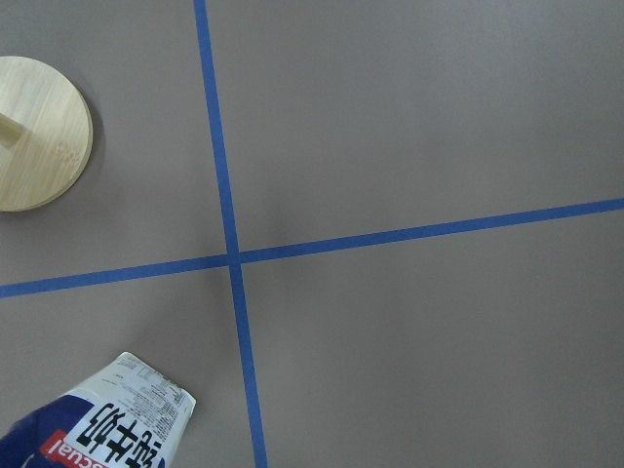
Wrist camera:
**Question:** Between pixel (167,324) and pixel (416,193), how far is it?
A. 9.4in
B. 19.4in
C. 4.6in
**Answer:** A.

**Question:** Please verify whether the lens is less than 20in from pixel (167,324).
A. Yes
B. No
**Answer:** A.

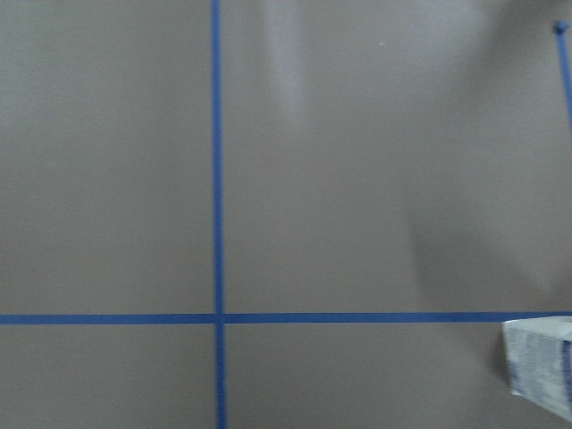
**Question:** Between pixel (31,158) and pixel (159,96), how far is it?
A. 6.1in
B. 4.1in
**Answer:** A.

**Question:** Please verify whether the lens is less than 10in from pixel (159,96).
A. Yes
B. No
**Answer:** B.

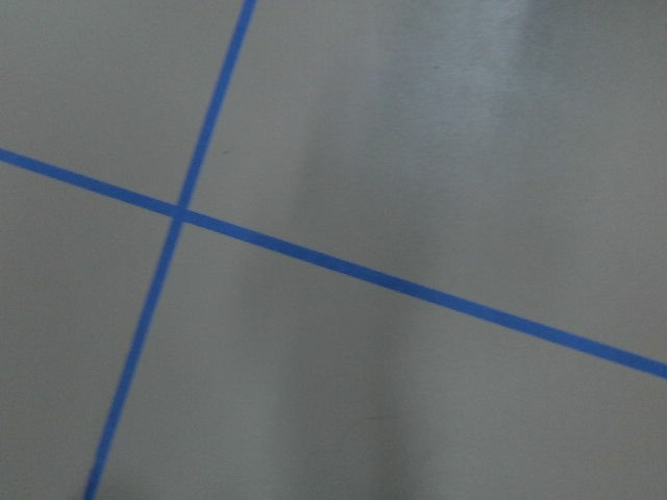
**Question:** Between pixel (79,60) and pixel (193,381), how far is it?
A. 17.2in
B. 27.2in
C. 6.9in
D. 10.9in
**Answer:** D.

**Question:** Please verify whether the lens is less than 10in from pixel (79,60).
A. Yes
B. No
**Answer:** B.

